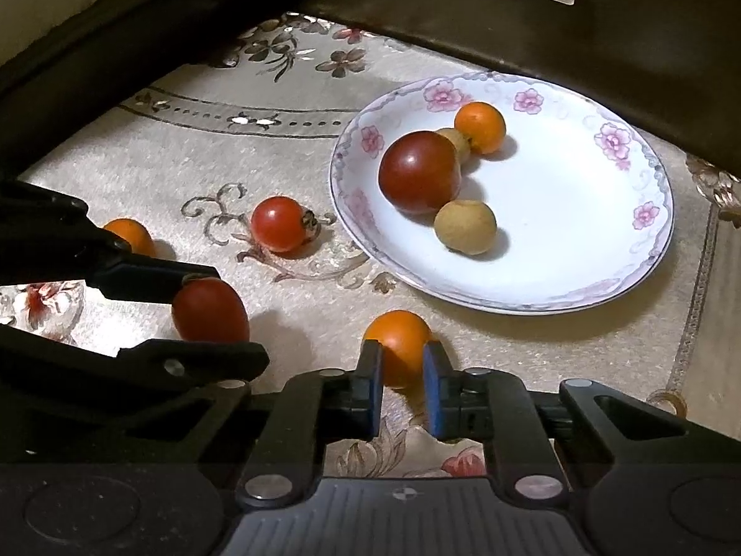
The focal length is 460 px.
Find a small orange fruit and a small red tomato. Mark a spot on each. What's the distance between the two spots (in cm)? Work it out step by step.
Small orange fruit: pixel (478, 120), depth ≈ 25.3 cm
Small red tomato: pixel (281, 224), depth ≈ 21.9 cm
Offset across the image ≈ 11.8 cm
Depth offset = 25.3 − 21.9 = 3.4 cm
Distance = √(offset across the image² + depth offset²) = √(11.8² + 3.4²) = 12.3 cm
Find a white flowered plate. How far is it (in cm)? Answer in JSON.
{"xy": [575, 187], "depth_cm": 25.0}
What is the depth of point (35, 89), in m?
0.261
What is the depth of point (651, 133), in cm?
28.6
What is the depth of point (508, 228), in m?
0.234
